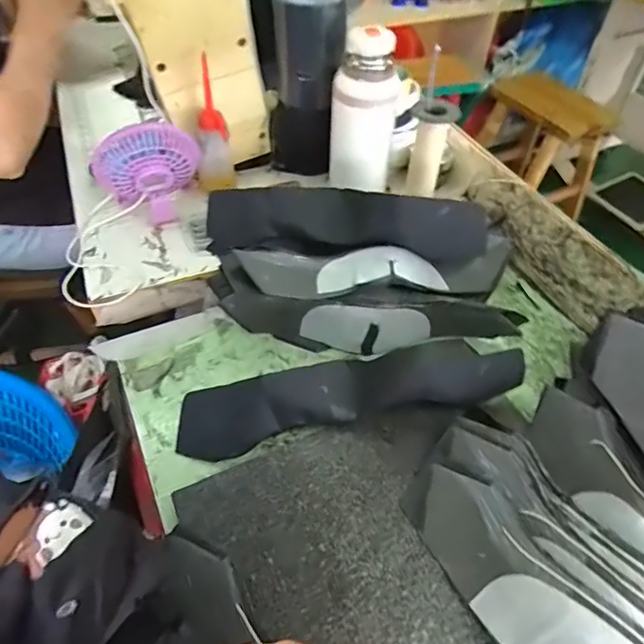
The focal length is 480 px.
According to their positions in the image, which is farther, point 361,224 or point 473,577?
point 361,224

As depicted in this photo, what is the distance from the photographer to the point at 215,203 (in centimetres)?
60.8

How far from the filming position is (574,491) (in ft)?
1.320

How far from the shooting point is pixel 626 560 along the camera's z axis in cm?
33.4

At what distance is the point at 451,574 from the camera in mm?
375

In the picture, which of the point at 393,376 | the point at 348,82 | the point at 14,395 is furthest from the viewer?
the point at 14,395

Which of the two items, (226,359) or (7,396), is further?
(7,396)

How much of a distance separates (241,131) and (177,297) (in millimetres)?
267

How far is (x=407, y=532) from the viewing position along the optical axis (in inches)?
15.72

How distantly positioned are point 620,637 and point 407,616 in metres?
0.138

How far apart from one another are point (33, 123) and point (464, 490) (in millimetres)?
893

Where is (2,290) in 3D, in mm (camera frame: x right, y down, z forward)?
(-672, -67, 1013)

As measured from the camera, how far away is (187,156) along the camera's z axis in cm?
62.1

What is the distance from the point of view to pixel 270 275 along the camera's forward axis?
523 millimetres

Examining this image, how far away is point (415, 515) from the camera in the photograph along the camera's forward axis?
408mm

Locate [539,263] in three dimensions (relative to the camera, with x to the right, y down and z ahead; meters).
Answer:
(0.284, -0.076, 0.635)

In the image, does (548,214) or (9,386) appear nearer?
(548,214)

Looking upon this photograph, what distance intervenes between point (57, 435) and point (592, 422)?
0.679 metres

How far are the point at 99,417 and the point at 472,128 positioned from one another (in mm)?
1789

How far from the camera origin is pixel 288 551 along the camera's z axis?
38.8cm

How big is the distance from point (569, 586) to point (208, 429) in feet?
1.057

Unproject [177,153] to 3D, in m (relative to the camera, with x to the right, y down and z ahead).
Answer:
(-0.181, -0.211, 0.610)

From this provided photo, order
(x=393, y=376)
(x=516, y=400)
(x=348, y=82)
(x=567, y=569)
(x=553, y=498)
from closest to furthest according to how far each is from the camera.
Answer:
(x=567, y=569), (x=553, y=498), (x=393, y=376), (x=516, y=400), (x=348, y=82)
